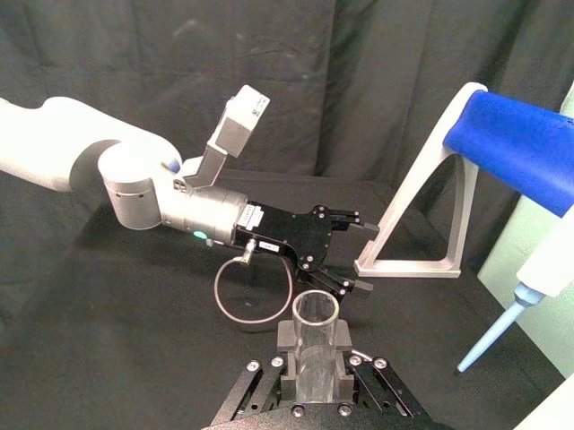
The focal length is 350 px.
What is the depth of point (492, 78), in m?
0.73
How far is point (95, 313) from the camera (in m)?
0.40
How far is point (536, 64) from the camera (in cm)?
70.9
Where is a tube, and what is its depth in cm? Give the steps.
Pixel: (316, 308)
Endpoints: (295, 346), (334, 346)
Apparent span = 334 - 295 = 39 px
Actual span ≈ 1.8 cm
Distance from the camera = focal length * actual span / apparent span = 350 * 1.8 / 39 = 16.2 cm
